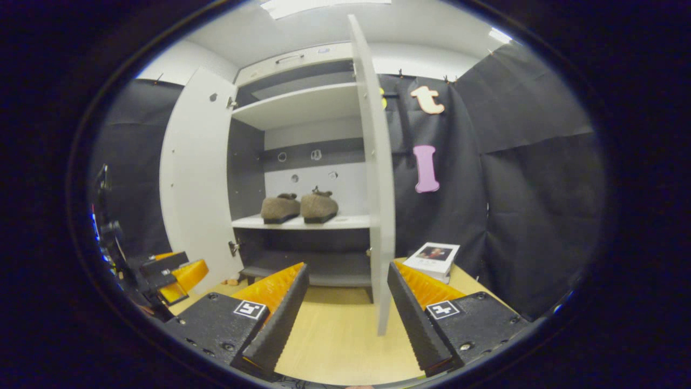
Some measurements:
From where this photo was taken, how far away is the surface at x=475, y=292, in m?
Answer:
0.376
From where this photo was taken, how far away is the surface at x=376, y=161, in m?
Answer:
0.176
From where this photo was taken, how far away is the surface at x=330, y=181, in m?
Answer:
0.709
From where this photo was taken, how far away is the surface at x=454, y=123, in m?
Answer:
0.835
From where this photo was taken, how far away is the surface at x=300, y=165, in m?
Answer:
0.719
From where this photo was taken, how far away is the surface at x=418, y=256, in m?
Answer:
0.588
